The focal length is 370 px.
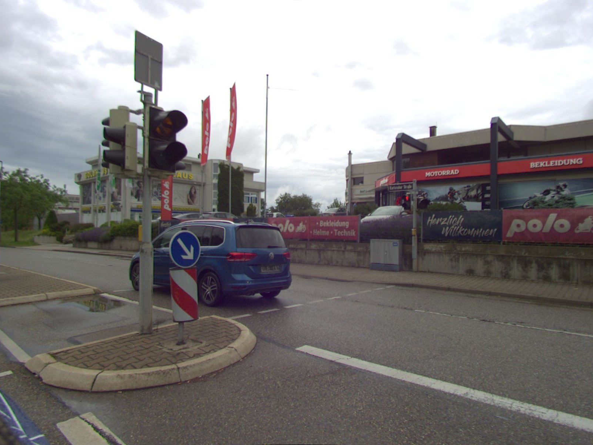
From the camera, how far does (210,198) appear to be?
2341 inches

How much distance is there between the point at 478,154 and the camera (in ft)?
117

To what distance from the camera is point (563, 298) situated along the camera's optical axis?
8240mm

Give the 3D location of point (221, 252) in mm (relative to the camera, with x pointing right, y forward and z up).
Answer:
(-889, 4375, -347)

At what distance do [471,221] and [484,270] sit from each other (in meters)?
1.53

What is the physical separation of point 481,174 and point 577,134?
32.9 ft

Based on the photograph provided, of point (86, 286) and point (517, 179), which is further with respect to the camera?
point (517, 179)

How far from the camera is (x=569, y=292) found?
8820 millimetres

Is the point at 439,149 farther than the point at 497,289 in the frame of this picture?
Yes

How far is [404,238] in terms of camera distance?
1320 centimetres

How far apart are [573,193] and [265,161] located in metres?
19.8

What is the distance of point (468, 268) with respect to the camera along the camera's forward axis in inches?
455

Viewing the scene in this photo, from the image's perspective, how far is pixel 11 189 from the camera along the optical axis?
41315mm

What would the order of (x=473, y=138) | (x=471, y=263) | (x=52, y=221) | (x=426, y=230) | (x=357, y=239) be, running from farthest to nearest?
(x=52, y=221), (x=473, y=138), (x=357, y=239), (x=426, y=230), (x=471, y=263)

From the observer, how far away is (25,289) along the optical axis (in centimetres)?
823

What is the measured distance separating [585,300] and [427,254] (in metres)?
4.85

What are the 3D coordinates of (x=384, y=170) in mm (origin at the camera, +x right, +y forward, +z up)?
(9557, 39894, 5416)

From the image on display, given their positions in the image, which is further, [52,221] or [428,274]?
[52,221]

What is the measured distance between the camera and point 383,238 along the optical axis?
13.7 meters

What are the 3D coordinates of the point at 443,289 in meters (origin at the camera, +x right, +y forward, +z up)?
(3.93, 9.86, -1.73)

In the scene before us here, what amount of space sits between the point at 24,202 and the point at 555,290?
53.5m

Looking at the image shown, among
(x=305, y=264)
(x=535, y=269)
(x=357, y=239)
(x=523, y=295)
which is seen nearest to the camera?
(x=305, y=264)

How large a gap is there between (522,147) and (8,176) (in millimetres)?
54325
